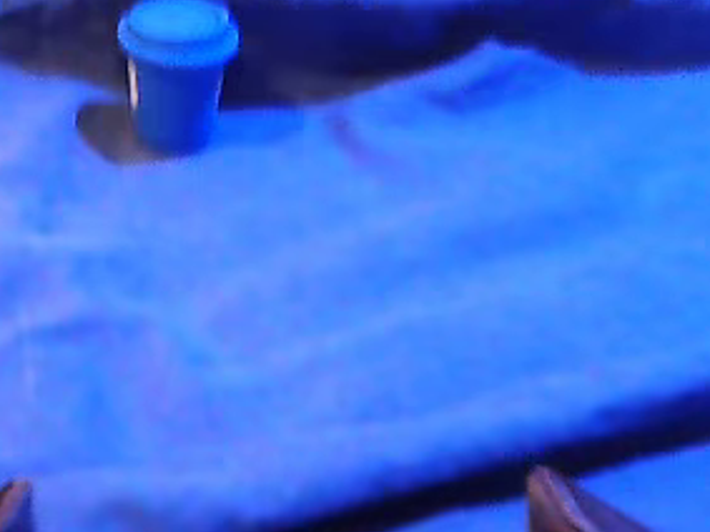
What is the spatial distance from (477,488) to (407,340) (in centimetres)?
4.8

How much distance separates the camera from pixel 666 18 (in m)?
0.42

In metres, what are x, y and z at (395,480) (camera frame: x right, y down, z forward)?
(0.008, 0.045, 0.238)

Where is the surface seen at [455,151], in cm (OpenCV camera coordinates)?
(3.2, -3.7, 37.0)

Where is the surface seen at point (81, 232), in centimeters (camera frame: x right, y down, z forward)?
(-7.4, -0.9, 30.3)

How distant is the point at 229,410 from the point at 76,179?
104 mm

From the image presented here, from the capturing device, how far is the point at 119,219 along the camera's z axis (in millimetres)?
314

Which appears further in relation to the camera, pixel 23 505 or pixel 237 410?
pixel 237 410

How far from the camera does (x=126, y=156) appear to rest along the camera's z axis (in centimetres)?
34.4

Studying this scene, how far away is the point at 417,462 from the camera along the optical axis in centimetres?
24.0

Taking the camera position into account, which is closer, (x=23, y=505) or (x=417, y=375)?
(x=23, y=505)

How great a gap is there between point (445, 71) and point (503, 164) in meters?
0.05

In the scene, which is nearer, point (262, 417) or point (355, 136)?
point (262, 417)

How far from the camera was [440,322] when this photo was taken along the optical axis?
297mm

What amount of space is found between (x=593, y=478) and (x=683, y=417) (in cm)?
2.7

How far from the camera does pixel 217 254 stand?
310 millimetres

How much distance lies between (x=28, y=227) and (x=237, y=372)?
0.246ft

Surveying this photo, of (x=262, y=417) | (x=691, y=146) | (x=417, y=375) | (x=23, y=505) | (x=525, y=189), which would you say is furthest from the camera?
(x=691, y=146)

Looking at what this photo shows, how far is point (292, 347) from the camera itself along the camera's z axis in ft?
0.92

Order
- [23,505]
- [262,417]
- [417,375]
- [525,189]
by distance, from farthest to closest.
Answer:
[525,189]
[417,375]
[262,417]
[23,505]

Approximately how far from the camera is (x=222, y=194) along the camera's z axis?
33.6 cm

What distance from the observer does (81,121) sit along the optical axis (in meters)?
0.35
